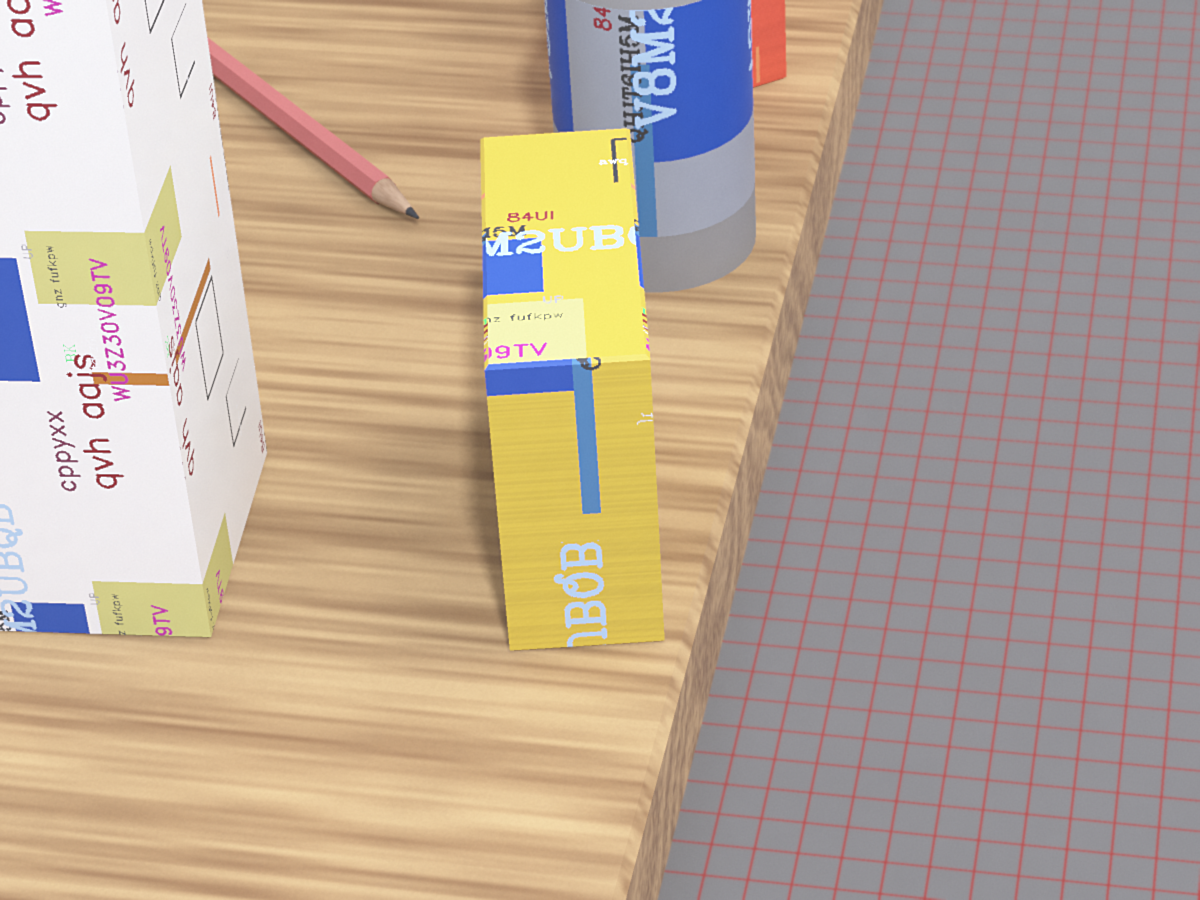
nearer the camera, the box at 570,390 or the pencil at 307,131 ... The box.
front-most of pixel 123,40, pixel 810,365 ... Pixel 123,40.
the box at 570,390 to pixel 179,215 dist ... 8.1 cm.
pixel 163,311 depth (from camera) ... 58.2 cm.
spatial distance the pencil at 307,131 to pixel 163,311 ... 18.8 cm.
farther from camera (pixel 1121,683 vs pixel 96,537) ... Pixel 1121,683.
